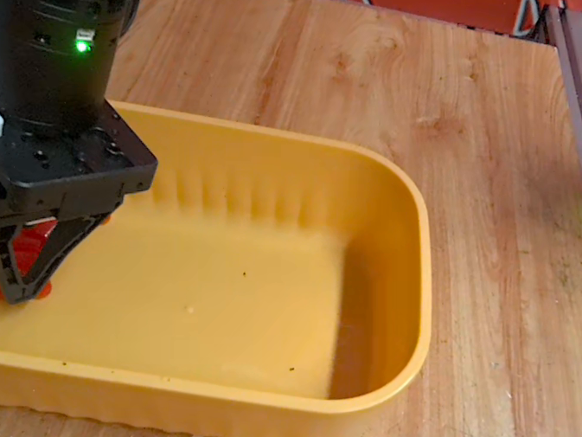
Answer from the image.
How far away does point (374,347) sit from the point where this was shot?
Approximately 32.2 centimetres.
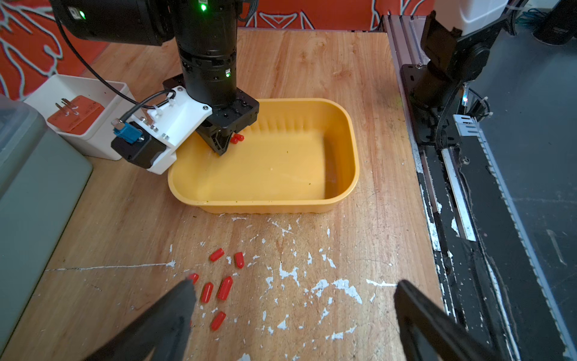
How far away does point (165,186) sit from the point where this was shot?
Approximately 32.3 centimetres.
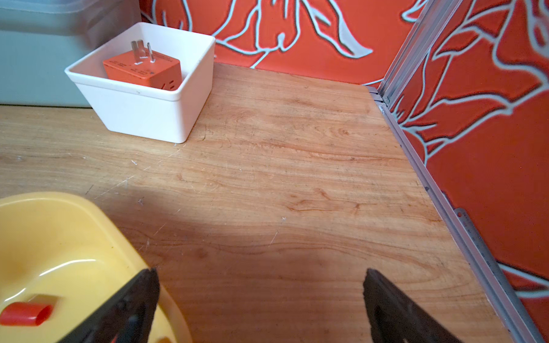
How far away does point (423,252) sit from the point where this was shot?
Approximately 22.2 centimetres.
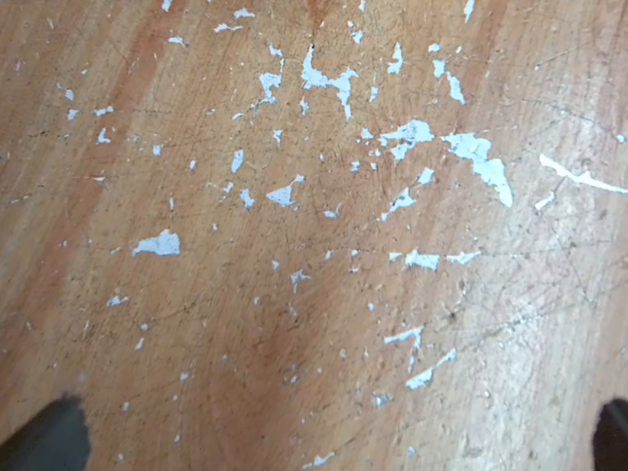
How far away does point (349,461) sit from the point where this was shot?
Approximately 21.1 centimetres.
